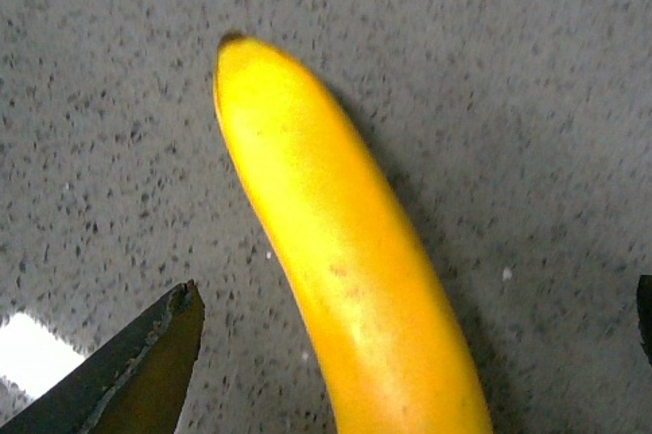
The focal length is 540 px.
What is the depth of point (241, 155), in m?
0.129
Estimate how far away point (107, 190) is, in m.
0.155
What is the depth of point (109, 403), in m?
0.068
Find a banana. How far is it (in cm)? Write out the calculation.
Pixel: (388, 341)
Edges: (292, 289), (420, 244)
Size in pixels = sqrt((420 - 292)**2 + (289 - 244)**2) = 136 px
True size ~ 3.1 cm
Distance from the camera = focal length * true size / size in pixels = 540 * 3.1 / 136 = 12.3 cm
